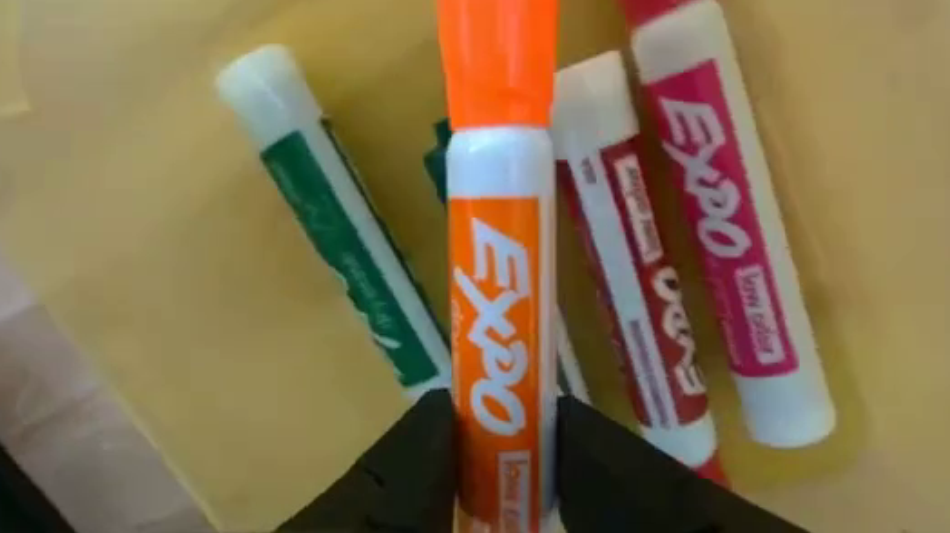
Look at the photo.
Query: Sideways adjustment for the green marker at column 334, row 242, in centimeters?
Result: Left 3.7 cm.
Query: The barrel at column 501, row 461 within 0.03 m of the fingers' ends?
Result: Yes.
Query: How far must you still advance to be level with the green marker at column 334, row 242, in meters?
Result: Roughly 0.029 m.
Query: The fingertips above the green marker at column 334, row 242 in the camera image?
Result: No.
